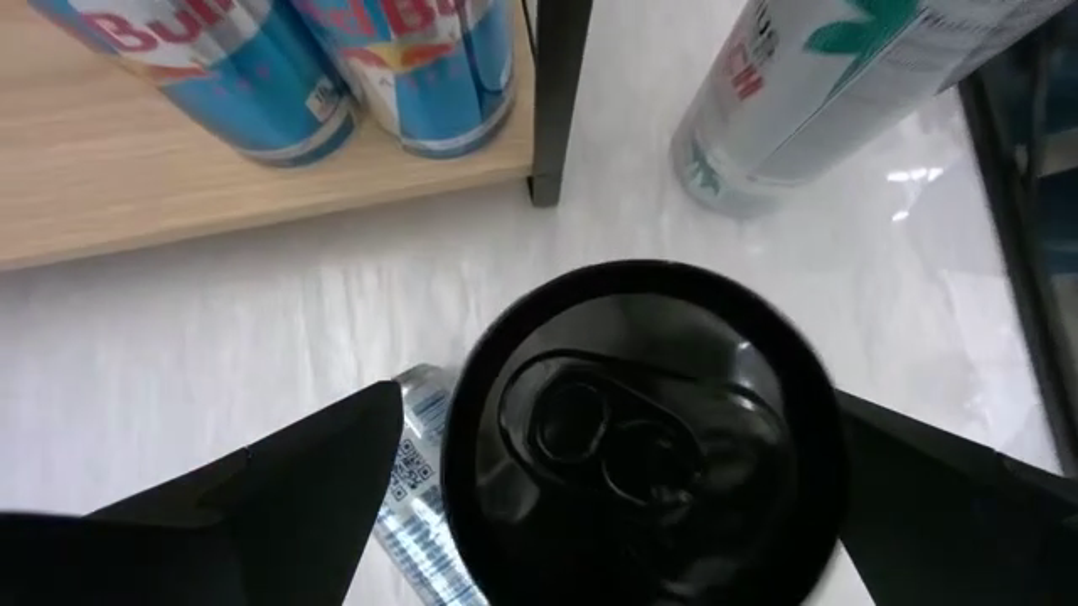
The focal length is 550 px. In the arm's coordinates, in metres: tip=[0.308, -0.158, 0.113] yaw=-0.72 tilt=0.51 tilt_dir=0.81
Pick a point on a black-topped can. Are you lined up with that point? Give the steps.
Black-topped can: at (649, 446)
Where the gripper would land: (594, 403)
Offset right in the image ≈ 0.004 m
Offset up in the image ≈ -0.006 m
Image right, in the arm's axes = (cos(yaw), sin(yaw)) = (cos(-0.72), sin(-0.72)) = (0.752, -0.659)
Image up, in the arm's axes = (-sin(yaw), cos(yaw)) = (0.659, 0.752)
Move = offset right · image right + offset up · image up = 0.004 · (0.752, -0.659) + (-0.006) · (0.659, 0.752) = (-0.001, -0.007) m
New position = tip + move = (0.308, -0.158) + (-0.001, -0.007) = (0.307, -0.165) m
Length of the move = √((-0.001)² + (-0.007)²) = 0.007 m
Lined up (within 0.02 m)? 0.007 < 0.02, so yes
